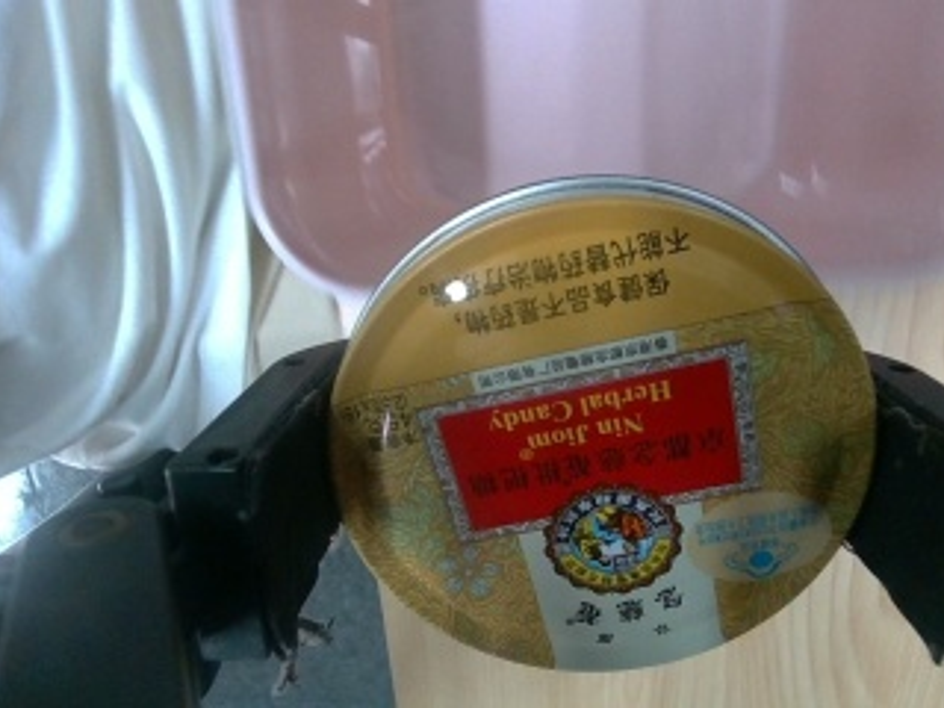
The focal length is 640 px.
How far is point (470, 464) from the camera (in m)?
0.081
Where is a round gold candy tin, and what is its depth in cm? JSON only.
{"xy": [606, 390], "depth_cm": 7.7}
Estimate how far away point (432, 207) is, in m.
0.255
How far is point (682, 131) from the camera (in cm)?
24.3
